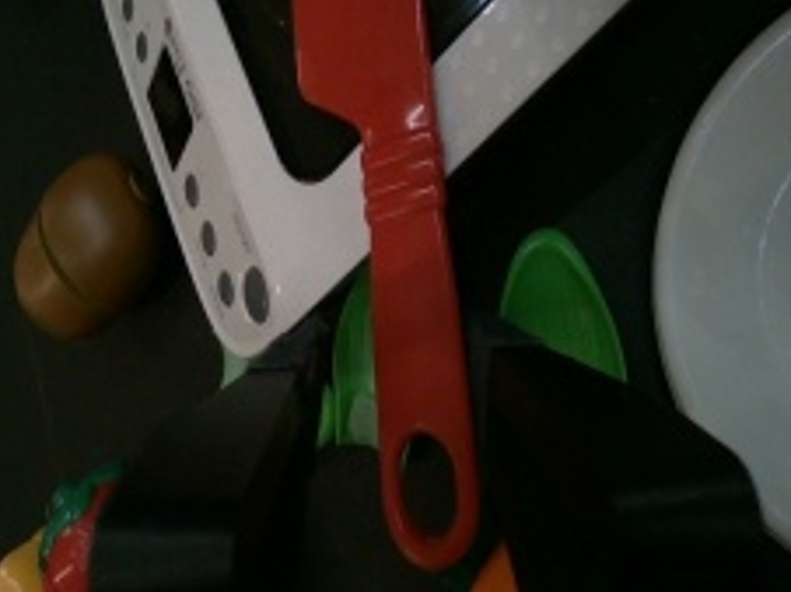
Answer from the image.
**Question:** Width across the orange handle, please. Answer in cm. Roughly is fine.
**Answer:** I'd estimate 2 cm.

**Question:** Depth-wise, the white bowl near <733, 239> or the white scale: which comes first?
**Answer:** The closer one is the white bowl.

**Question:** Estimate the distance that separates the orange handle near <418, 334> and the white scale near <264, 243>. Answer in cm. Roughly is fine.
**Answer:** Around 5 cm.

